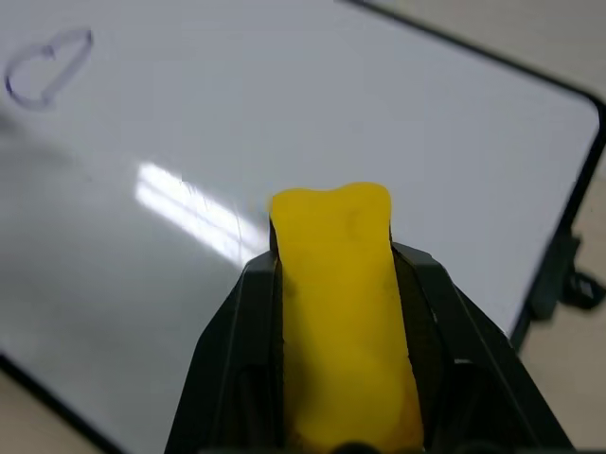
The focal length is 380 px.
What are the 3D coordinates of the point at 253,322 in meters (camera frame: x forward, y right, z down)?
(0.067, -0.008, 0.017)

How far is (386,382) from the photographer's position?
7.8 cm

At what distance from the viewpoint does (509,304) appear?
11.8cm

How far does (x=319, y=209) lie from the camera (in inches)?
4.04

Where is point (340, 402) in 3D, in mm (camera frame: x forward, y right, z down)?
(77, 9, 36)

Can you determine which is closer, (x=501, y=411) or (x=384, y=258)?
(x=501, y=411)

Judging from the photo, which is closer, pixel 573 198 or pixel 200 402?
pixel 200 402

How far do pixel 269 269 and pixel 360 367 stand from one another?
0.029 m

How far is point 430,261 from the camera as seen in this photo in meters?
0.085

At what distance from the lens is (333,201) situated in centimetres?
10.4

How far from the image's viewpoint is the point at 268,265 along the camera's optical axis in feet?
0.287

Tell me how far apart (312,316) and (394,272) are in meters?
0.022

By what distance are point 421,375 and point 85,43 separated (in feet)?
0.617

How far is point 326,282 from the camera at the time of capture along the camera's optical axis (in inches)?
3.55

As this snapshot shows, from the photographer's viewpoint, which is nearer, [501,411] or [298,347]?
[501,411]

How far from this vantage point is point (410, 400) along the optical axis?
7.6 centimetres

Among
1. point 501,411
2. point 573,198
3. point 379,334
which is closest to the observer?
point 501,411

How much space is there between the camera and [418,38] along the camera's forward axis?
0.158 meters

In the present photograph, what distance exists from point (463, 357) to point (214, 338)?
0.141 feet

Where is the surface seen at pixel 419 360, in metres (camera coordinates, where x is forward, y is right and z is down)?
(0.073, 0.024, 0.027)

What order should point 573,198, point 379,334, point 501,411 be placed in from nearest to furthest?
point 501,411, point 379,334, point 573,198

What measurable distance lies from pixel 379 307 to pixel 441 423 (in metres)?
0.027
